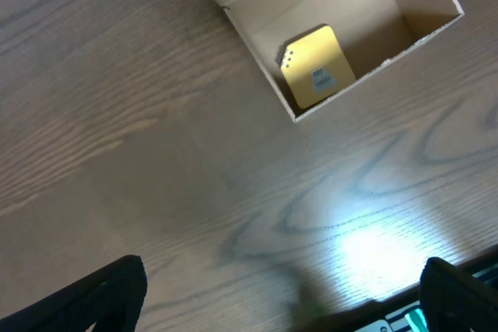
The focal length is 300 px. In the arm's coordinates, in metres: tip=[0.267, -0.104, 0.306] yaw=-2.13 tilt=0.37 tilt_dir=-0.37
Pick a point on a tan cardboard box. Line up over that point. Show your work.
Tan cardboard box: at (388, 37)
Spot straight below the gripper: (296, 170)
Gap right in the image ≈ 0.115 m
Gap up in the image ≈ 0.174 m
Image right, in the arm's axes = (cos(yaw), sin(yaw)) = (cos(-2.13), sin(-2.13)) = (-0.531, -0.848)
Image up, in the arm's axes = (-sin(yaw), cos(yaw)) = (0.848, -0.531)
Move = gap right × image right + gap up × image up = 0.115 × (-0.531, -0.848) + 0.174 × (0.848, -0.531) = (0.086, -0.190) m
New position = tip + move = (0.267, -0.104) + (0.086, -0.190) = (0.353, -0.294) m
Distance to move = √(0.086² + (-0.190)²) = 0.209 m
Lined up to begin with (within 0.02 m)? 0.209 ≥ 0.02, so no
